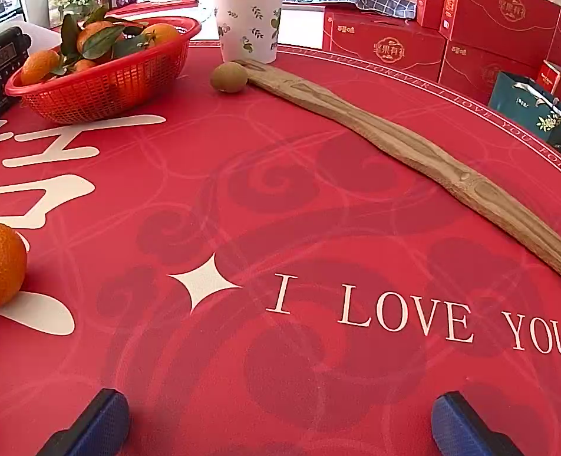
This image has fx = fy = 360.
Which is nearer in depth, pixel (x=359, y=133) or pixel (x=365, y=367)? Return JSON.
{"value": "pixel (x=365, y=367)"}
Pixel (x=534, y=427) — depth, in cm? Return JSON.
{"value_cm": 9.5}
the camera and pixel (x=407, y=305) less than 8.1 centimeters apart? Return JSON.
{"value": false}
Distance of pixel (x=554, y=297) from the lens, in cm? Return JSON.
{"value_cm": 13.8}
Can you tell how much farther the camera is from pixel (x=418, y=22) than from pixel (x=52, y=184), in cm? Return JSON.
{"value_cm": 99.4}
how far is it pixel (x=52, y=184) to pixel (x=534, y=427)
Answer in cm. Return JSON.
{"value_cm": 27.7}
